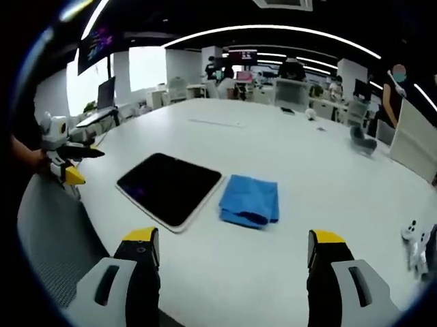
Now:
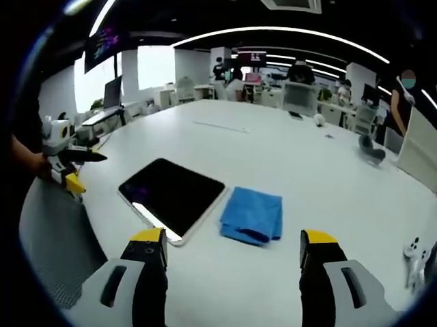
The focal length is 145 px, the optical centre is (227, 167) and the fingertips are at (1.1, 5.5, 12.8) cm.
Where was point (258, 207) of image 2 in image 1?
[255, 192]
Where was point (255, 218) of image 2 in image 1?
[253, 203]
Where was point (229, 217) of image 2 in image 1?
[227, 202]
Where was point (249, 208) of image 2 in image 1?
[247, 194]
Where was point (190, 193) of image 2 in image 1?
[188, 183]
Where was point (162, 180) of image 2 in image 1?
[160, 173]
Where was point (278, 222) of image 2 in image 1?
[275, 206]
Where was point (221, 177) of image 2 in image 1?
[217, 167]
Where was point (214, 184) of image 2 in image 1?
[210, 174]
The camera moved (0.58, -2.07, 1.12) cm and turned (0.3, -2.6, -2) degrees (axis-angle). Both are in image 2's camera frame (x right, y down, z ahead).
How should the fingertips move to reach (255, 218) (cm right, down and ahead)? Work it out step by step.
In image 1: (253, 203)
Lens distortion: too large to triangulate
Estimated depth ≈ 21.7 cm
Right of the camera ≈ 4.5 cm
Down from the camera ≈ 8.2 cm
From the fingertips = (right, down, depth) - fingertips = (4.5, 8.2, 21.7) - (1.1, 5.5, 12.8) = (3.4, 2.7, 8.9) cm
Is that point where the fingertips would close? no
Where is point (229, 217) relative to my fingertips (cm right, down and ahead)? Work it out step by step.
In image 1: (227, 202)
Lens distortion: too large to triangulate
Estimated depth ≈ 22.3 cm
Right of the camera ≈ 0.2 cm
Down from the camera ≈ 8.2 cm
From the fingertips = (right, down, depth) - fingertips = (0.2, 8.2, 22.3) - (1.1, 5.5, 12.8) = (-0.9, 2.7, 9.5) cm
Is that point where the fingertips would close? no
